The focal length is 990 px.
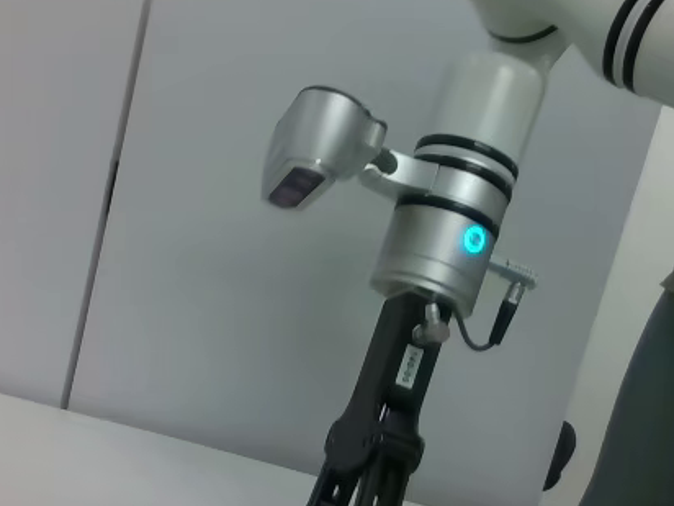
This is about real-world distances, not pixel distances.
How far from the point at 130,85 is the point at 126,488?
0.981 ft

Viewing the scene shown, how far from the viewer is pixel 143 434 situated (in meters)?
0.77

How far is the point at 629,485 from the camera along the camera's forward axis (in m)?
0.88

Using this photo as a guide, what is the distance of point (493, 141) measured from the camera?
0.52 meters

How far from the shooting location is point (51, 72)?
0.75m

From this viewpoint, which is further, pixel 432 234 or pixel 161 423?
pixel 161 423

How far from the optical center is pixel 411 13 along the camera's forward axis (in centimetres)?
74.0

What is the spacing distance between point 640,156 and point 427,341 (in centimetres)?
34.4

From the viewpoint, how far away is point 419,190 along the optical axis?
0.51 meters

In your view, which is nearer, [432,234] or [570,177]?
[432,234]

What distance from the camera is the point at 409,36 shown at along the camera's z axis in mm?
743

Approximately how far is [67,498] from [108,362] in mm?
174

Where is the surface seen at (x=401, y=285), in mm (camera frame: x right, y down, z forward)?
(32, 16, 496)

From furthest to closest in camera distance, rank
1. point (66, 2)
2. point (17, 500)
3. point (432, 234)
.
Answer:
point (66, 2) > point (17, 500) > point (432, 234)

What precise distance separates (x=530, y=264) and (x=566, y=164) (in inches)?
3.11

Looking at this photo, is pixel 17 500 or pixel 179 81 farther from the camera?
pixel 179 81

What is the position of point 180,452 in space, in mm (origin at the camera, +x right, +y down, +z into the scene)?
(-119, 152, 750)

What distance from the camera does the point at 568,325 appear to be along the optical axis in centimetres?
77.4

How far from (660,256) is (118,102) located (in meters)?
1.54

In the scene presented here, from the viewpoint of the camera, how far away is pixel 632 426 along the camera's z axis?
0.89 metres

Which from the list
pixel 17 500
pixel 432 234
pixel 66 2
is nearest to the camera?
pixel 432 234

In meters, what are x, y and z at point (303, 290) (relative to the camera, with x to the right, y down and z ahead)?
(-0.026, 0.029, 0.772)

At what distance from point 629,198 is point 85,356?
1.427 feet
